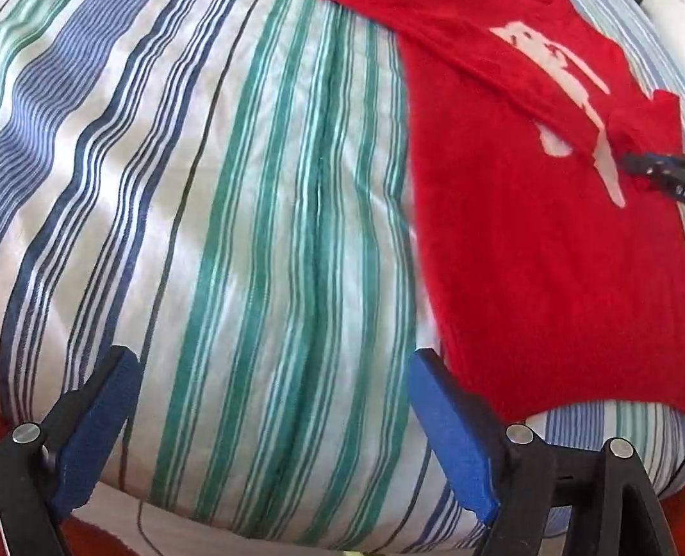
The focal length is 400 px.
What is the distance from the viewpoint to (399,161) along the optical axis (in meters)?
0.19

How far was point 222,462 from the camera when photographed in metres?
0.12

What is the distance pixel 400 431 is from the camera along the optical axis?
14.7 cm

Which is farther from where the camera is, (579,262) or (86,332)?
(579,262)

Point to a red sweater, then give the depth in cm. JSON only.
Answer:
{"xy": [532, 239], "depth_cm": 21.2}

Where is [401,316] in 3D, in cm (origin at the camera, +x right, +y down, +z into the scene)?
(2.4, 1.6, 16.0)

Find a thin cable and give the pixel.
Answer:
(161, 555)

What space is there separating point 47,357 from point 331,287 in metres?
0.11

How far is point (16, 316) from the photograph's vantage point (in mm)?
103

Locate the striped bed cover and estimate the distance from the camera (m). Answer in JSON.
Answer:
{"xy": [148, 142], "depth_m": 0.153}

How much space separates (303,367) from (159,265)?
64 millimetres

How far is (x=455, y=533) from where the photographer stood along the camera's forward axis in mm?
149

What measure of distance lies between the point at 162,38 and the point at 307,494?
238 millimetres

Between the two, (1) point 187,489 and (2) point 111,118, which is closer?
(1) point 187,489

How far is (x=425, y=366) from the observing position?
110 mm

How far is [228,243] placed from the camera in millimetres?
146

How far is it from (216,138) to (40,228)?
88mm

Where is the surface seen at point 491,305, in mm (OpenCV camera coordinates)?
(73, 14, 185)

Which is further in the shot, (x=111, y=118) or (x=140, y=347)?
(x=111, y=118)

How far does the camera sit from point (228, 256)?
0.470 feet
